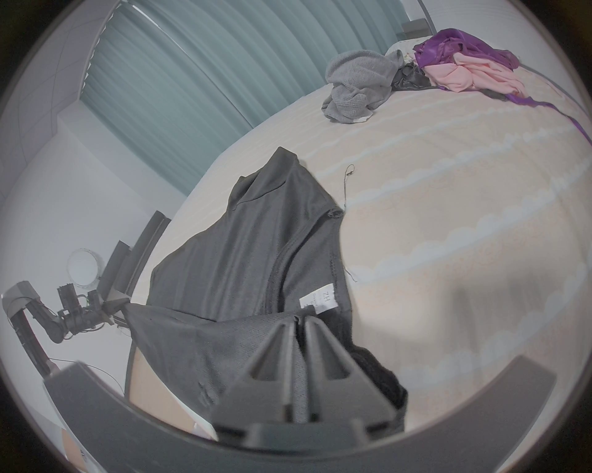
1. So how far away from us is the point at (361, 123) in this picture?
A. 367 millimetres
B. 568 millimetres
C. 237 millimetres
C
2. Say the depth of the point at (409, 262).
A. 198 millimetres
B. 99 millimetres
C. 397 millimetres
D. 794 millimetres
B
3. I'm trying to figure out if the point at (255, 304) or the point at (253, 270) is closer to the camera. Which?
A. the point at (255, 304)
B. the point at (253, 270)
A
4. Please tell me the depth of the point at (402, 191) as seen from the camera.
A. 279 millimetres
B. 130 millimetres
B
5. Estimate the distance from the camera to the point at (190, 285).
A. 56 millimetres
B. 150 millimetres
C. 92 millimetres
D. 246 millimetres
D
